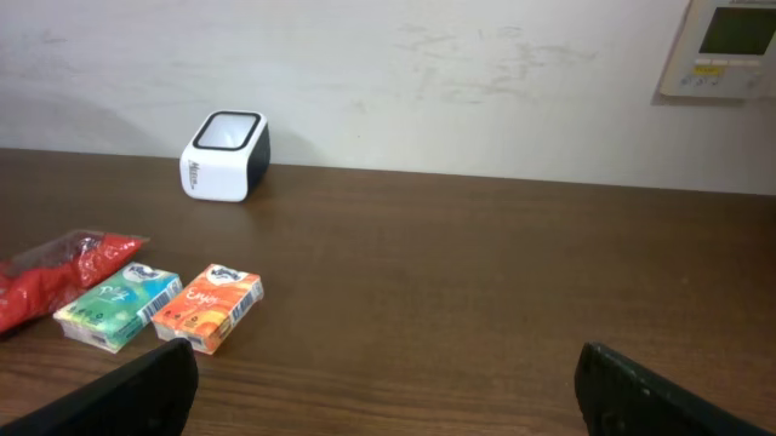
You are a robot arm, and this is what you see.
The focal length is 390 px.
remaining end effector advance to the red bag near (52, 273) (metres) = 0.216
the teal pack near (106, 316) distance from lens (metres) = 0.299
remaining stroke from the fingertips to the orange pack near (200, 316) (metres) = 0.166
